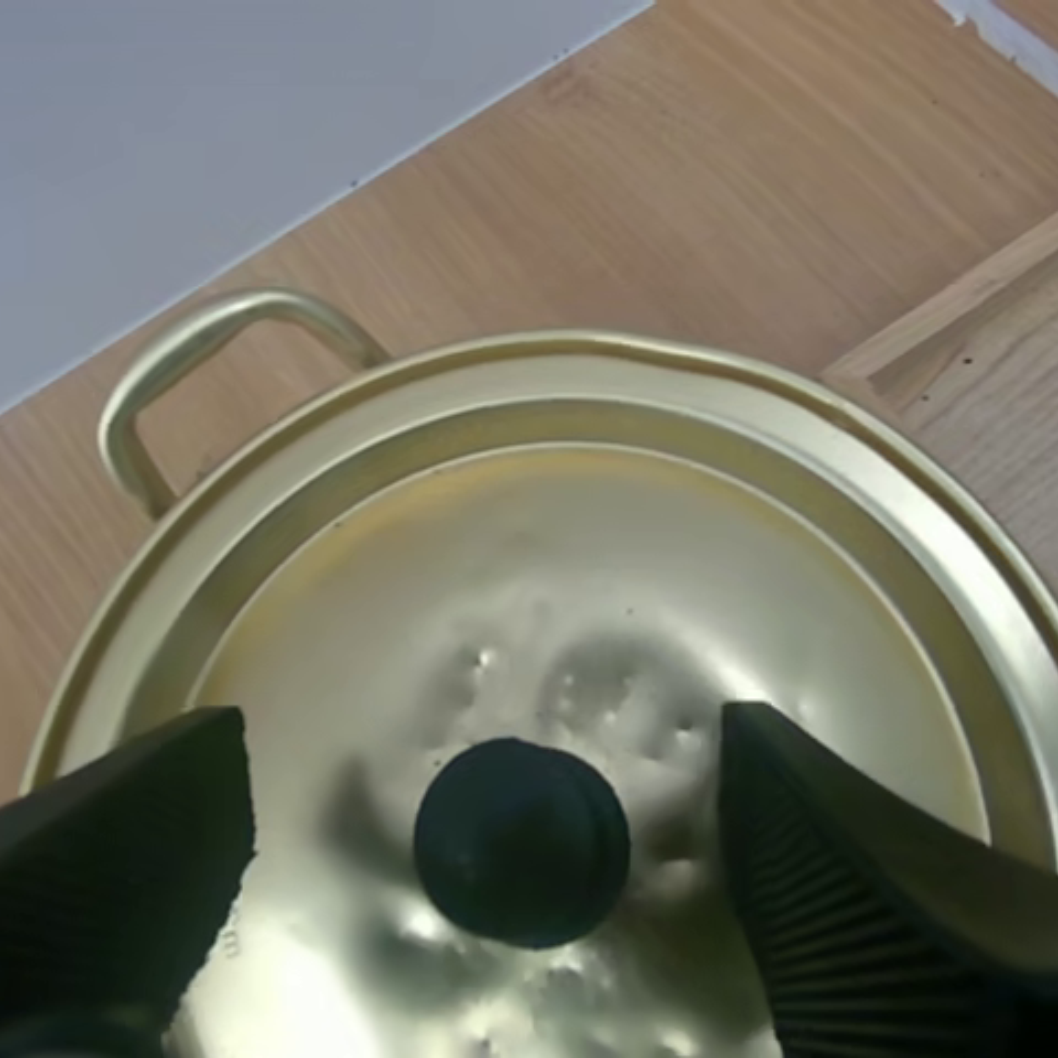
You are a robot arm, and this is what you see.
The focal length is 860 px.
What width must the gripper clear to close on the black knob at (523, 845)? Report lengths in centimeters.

Around 3.0 cm

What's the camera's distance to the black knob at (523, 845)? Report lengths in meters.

Around 0.105 m

